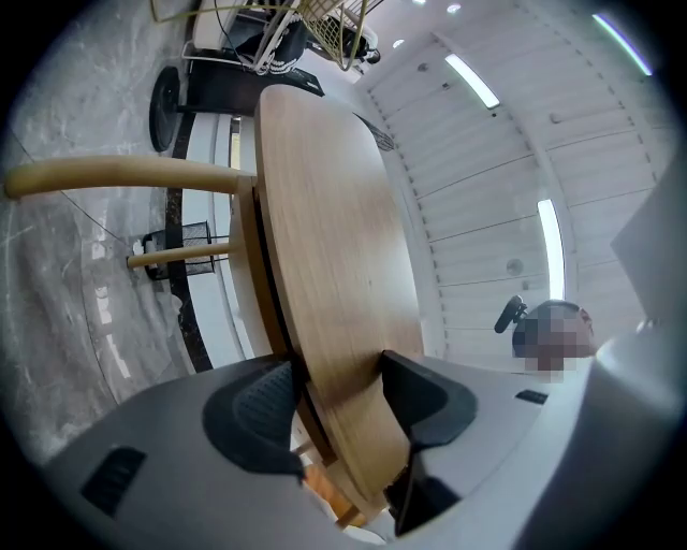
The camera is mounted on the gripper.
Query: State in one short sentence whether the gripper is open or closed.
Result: The gripper is open, with its two fingers apart.
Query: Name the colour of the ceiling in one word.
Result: White
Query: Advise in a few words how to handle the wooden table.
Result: Avoid bumping or scratching its top.
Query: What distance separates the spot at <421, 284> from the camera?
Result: 2.23 meters
